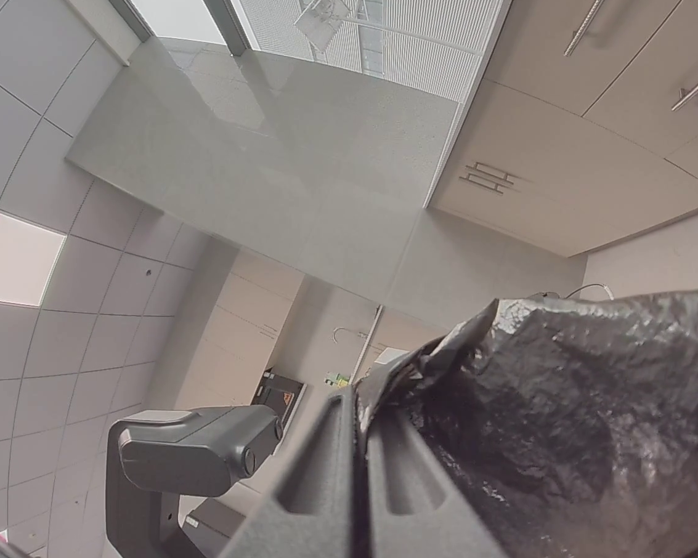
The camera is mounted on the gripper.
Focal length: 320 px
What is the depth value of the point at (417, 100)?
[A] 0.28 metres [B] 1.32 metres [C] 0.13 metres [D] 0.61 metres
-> B
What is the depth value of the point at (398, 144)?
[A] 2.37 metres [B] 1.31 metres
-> B
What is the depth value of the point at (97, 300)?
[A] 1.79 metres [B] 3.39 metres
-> A
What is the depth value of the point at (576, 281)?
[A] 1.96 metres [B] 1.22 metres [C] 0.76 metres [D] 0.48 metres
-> B
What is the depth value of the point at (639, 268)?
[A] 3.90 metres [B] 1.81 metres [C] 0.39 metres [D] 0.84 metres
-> D
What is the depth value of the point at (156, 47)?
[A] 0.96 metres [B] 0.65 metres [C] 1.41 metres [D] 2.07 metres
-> C
